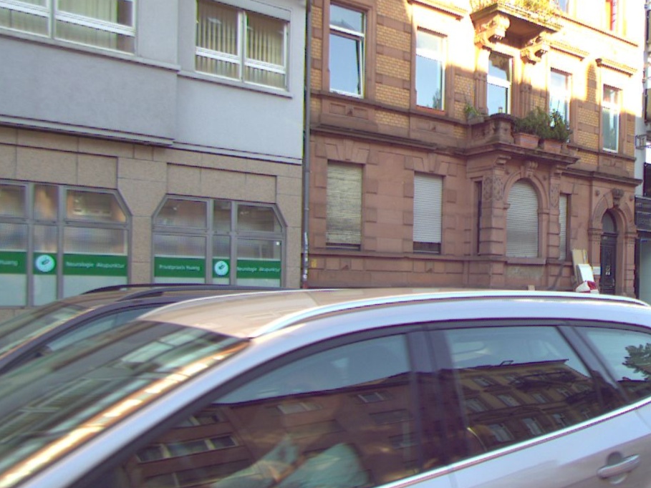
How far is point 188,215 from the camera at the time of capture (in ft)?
54.0

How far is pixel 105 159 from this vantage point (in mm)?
15086

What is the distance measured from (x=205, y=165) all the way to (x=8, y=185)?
3.66 m

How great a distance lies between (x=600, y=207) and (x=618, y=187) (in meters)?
0.97

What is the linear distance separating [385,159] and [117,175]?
21.5 ft

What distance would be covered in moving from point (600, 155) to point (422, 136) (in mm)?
7569

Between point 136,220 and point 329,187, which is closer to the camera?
point 136,220

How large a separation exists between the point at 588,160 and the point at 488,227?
5.85m

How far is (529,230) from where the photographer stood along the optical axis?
1977 centimetres

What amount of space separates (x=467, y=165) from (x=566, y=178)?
4.18 metres

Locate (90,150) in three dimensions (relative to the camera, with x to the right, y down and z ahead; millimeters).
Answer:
(-4446, -1718, 14906)

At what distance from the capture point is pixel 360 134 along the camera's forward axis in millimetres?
17961

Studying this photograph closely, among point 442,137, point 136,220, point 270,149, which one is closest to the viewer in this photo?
point 136,220

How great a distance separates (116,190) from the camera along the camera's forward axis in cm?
1518

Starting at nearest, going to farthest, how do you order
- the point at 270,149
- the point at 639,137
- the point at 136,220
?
the point at 136,220, the point at 270,149, the point at 639,137

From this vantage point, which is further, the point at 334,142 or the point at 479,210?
the point at 479,210

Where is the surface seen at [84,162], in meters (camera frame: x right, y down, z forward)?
(-4.55, -1.49, 14.90)

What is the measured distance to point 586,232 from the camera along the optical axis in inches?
878

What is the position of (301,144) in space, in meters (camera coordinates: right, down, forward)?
(-0.51, -2.21, 17.05)

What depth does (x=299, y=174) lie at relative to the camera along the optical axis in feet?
56.0

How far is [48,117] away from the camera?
46.6ft

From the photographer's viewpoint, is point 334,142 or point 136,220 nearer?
point 136,220

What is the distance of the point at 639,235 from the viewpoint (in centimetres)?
2354
